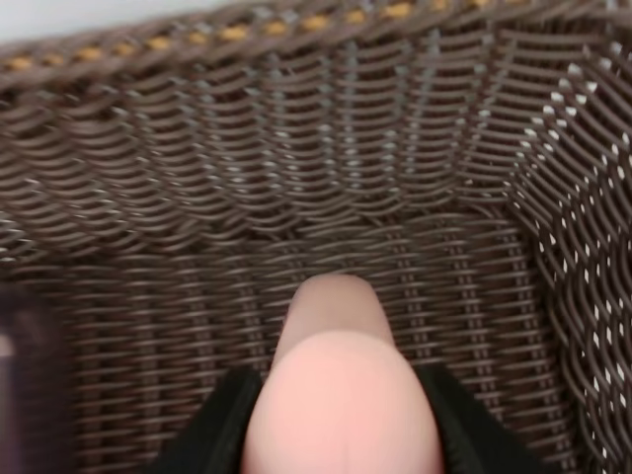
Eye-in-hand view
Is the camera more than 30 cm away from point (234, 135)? No.
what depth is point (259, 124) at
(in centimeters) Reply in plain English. Somewhere near 22.7 cm.
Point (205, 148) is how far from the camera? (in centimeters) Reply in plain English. Looks like 23.2 cm.
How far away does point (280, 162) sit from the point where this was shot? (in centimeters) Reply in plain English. I'd estimate 24.9 cm.
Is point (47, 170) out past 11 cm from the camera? Yes.
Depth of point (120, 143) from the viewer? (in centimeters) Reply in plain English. Depth: 22.5 cm.
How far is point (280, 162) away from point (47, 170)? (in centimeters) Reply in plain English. About 9.0 cm, straight-line.
